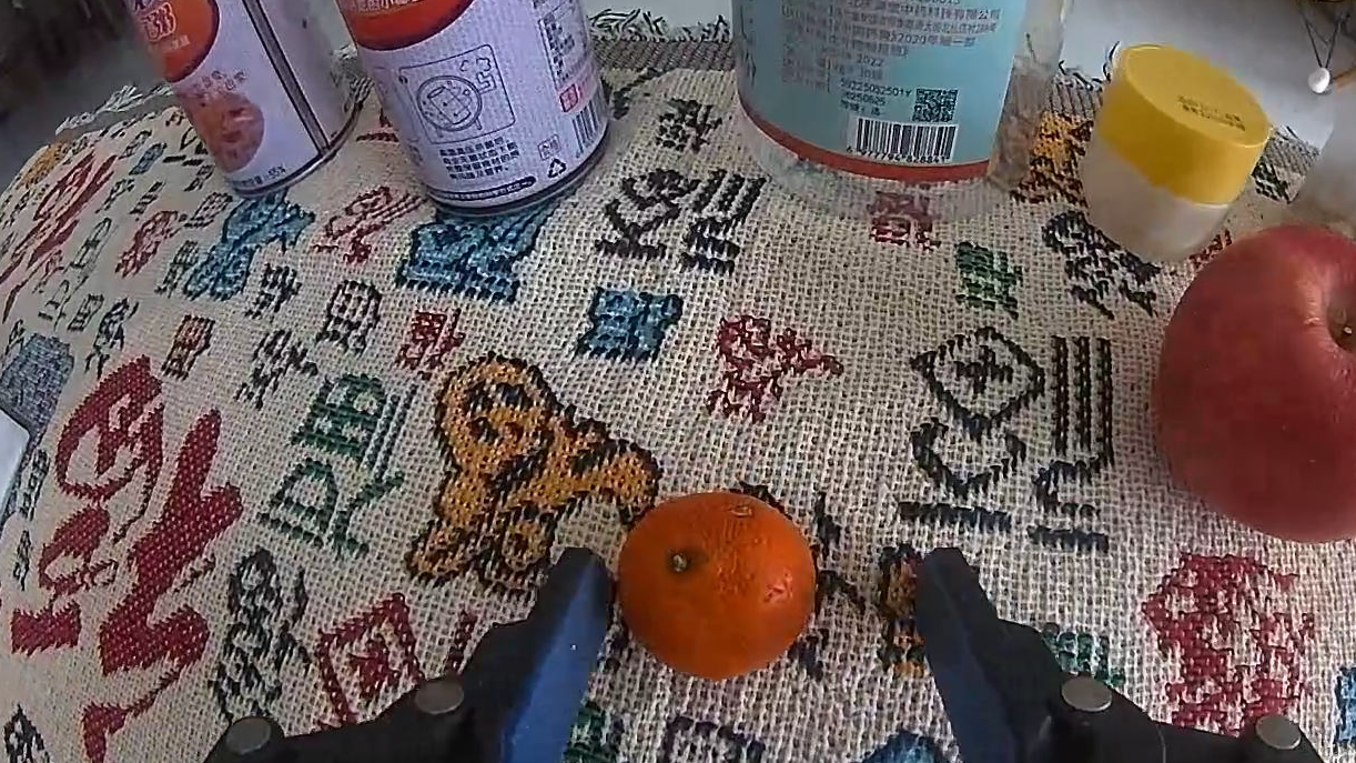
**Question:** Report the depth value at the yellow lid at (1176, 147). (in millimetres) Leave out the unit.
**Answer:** 137

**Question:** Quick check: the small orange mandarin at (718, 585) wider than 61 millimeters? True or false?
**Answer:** false

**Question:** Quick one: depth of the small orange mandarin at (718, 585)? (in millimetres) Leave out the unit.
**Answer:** 105

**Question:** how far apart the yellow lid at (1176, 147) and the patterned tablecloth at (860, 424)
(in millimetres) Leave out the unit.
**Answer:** 105

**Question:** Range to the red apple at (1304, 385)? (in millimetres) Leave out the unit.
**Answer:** 93

